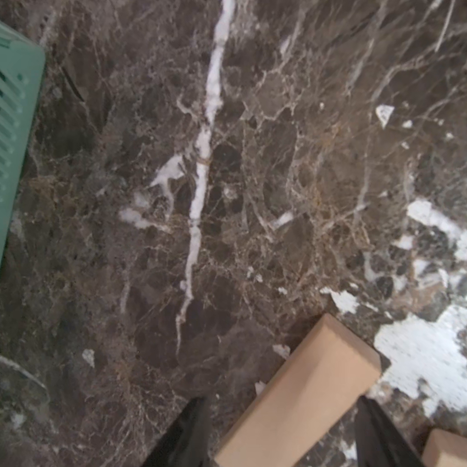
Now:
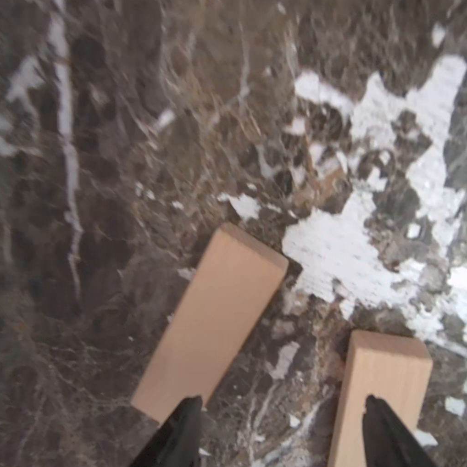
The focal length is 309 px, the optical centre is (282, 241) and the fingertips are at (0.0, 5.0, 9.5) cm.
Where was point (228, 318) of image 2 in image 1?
[320, 403]
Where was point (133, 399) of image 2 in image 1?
[218, 457]
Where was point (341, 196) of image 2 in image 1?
[438, 306]
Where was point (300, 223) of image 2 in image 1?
[395, 324]
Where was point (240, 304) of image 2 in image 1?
[334, 393]
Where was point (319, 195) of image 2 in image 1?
[417, 303]
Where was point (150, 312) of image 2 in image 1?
[239, 377]
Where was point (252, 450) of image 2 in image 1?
out of view
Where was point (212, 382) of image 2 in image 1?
[294, 456]
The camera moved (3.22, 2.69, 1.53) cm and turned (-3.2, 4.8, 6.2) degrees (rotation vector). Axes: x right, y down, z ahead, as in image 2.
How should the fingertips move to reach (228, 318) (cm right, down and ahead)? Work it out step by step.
Same point in image 1: (320, 403)
Lens distortion: small
Corrected for the turn = (320, 403) rotated by (3.2, -4.8, -6.2) degrees = (309, 377)
Shift in x = 309 - 228 = 81 px
Pixels from centre = 309 - 282 = 27 px
Depth = (focal length * move right - pixels from centre * move ahead) / shift = (309 * 3.22 - 27 * 1.53) / 81 = (994.98 - 41.31) / 81 = 953.67 / 81 = 11.8 cm
Right of the camera ~ -2.1 cm
Down from the camera ~ 2.7 cm
Offset = (right, down, depth) - fingertips = (-2.1, 2.7, 11.8) - (0.0, 5.0, 9.5) = (-2.1, -2.3, 2.3) cm
Between the fingers? no
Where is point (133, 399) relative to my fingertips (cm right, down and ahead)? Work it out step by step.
Same point in image 1: (218, 457)
Lens distortion: small
Corrected for the turn = (218, 457) rotated by (3.2, -4.8, -6.2) degrees = (216, 443)
Shift in x = 216 - 133 = 83 px
Pixels from centre = 216 - 282 = -66 px
Depth = (focal length * move right - pixels from centre * move ahead) / shift = (309 * 3.22 - (-66) * 1.53) / 83 = (994.98 - (-100.98)) / 83 = 1095.96 / 83 = 13.2 cm
Right of the camera ~ -6.4 cm
Down from the camera ~ 6.4 cm
Offset = (right, down, depth) - fingertips = (-6.4, 6.4, 13.2) - (0.0, 5.0, 9.5) = (-6.4, 1.4, 3.7) cm
Between the fingers? no
